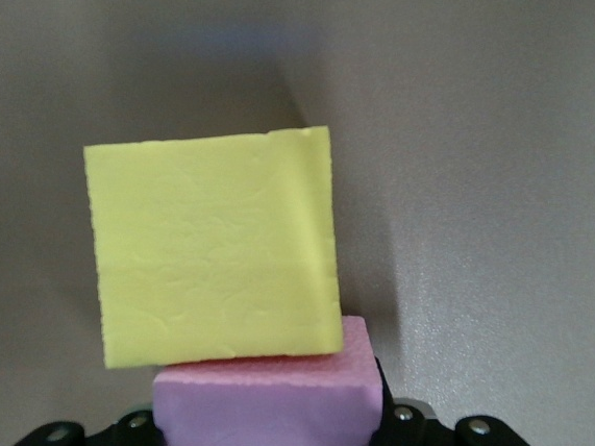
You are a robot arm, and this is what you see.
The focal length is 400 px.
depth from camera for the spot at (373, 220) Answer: 0.160 meters.
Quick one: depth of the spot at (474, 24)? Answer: 0.155 meters.
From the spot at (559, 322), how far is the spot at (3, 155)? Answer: 0.237 meters.
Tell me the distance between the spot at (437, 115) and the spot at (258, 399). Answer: 0.122 meters.
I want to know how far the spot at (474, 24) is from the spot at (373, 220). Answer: 0.087 meters.
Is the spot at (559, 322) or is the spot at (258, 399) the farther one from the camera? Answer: The spot at (559, 322).
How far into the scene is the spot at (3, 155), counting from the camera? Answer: 0.170 meters.
